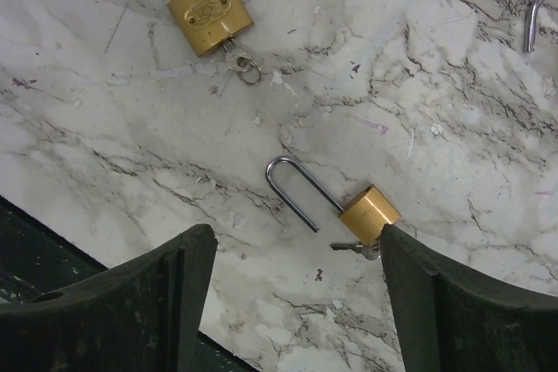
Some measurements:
A bar sliding in from the right side of the image would reach which one last, the brass padlock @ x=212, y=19 or the small silver key @ x=368, y=250? the brass padlock
Measuring how far the small silver key @ x=368, y=250 is from the brass padlock, with the tape's end hooked on the small silver key @ x=368, y=250, which way does the tape run across the photo: right or left? left
Sliding a ruler held flat across the picture from its top edge downward, which of the small silver key @ x=368, y=250 or the brass padlock does the ruler reach first? the brass padlock
